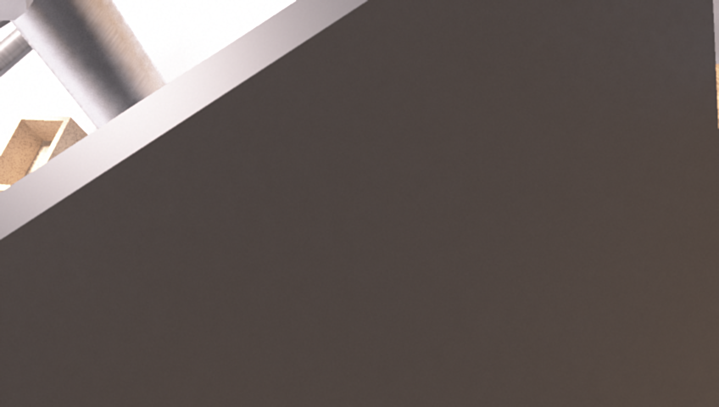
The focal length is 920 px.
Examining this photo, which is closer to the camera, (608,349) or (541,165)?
(541,165)

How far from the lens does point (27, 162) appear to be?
951 millimetres

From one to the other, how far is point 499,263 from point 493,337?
0.208 ft

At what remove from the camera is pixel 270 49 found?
303 mm

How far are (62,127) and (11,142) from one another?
6.3 centimetres

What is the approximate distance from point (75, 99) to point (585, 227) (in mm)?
284

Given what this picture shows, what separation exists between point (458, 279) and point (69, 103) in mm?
676

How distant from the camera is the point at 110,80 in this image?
1.605ft

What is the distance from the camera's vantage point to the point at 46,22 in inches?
17.61

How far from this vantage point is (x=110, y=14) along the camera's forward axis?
18.61 inches

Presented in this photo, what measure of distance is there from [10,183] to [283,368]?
24.01 inches

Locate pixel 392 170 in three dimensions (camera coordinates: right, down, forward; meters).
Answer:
(0.013, -0.013, 0.363)

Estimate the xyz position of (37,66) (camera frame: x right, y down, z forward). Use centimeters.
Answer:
(-36.7, -15.6, 104.7)

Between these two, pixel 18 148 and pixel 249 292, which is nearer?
pixel 249 292

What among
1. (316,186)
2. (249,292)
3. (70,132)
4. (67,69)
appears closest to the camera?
(316,186)

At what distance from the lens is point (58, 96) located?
1005mm

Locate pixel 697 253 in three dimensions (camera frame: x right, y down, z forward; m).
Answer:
(0.197, 0.029, 0.536)

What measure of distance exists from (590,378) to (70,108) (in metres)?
0.644

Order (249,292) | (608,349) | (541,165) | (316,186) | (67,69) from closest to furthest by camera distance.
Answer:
(316,186)
(249,292)
(541,165)
(67,69)
(608,349)

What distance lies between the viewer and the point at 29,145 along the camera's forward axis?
951 mm

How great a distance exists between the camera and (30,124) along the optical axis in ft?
3.095

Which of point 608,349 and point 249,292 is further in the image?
point 608,349

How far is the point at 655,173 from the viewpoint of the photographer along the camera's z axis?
45.4cm
